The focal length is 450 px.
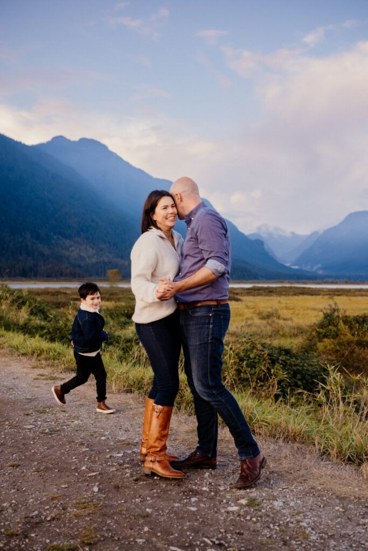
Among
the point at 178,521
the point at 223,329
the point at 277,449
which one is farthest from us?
the point at 277,449

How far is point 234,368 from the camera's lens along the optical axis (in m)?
6.96

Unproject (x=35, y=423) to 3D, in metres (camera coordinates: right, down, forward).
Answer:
(-1.57, 1.57, 4.77)

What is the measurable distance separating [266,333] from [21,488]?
14649 mm

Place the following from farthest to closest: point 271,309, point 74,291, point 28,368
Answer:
point 74,291, point 271,309, point 28,368

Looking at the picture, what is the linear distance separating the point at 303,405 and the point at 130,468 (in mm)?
3677

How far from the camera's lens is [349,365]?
1138cm

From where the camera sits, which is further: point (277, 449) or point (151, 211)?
point (277, 449)

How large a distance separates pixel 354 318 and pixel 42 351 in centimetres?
925

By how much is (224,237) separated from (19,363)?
6291mm

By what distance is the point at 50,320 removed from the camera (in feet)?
43.7

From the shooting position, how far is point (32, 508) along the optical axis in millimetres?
2861

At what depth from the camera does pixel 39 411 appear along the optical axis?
17.3 ft

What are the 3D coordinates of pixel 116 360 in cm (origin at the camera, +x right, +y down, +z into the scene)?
(-118, 149, 790)

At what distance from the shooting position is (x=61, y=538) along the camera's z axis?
8.23 ft

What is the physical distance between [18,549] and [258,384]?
196 inches

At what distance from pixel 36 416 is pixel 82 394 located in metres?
1.22

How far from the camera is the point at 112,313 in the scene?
54.7ft

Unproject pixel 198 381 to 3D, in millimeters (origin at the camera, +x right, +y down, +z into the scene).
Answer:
(101, 769, 3260)

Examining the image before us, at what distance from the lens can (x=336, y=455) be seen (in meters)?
3.95

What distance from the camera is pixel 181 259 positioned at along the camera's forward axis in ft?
11.5

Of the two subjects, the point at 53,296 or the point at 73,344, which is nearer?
the point at 73,344

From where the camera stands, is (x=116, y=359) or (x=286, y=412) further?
(x=116, y=359)
